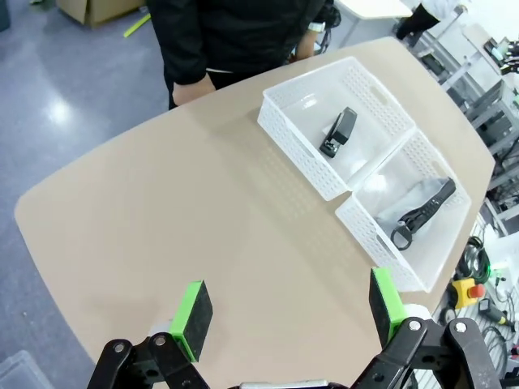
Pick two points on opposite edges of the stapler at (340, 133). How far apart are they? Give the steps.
Physical span: about 3.9 cm
Edges: (331, 127), (349, 138)
Apparent span = sqrt((349 - 331)^2 + (138 - 127)^2) = 21 px
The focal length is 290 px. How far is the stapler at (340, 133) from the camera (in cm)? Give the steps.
Distance from the camera = focal length * physical span / apparent span = 290 * 3.9 / 21 = 53.9 cm
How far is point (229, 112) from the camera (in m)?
0.511
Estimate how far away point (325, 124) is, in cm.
57.3
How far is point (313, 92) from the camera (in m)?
0.585
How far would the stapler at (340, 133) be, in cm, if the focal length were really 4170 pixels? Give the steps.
Distance from the camera = focal length * physical span / apparent span = 4170 * 3.9 / 21 = 774.4 cm
